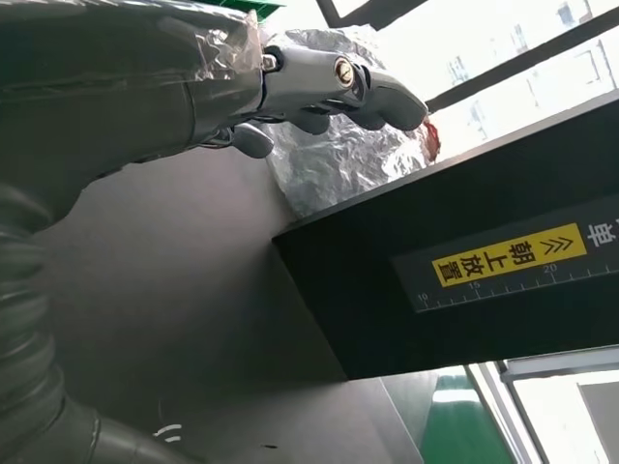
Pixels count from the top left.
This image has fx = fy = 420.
Out of the silver parcel at 345,159 and pixel 442,230, which is closer in? Answer in a sentence.
Answer:
I'd say pixel 442,230.
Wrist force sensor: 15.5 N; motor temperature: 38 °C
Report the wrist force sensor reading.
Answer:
15.5 N
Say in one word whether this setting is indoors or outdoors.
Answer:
Indoors
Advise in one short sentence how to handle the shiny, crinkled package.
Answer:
Grip it gently but securely so the thin wrapping doesn't tear or slip.
So how far away from us is pixel 371,266 in this picture? Answer in a sentence.
Answer:
I'd say 31.1cm.
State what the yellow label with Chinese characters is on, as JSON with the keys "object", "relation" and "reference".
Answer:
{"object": "yellow label", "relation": "on", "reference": "black panel"}
closest to cam between pixel 614,169 and pixel 378,222? Answer in a sentence.
Answer:
It's pixel 614,169.
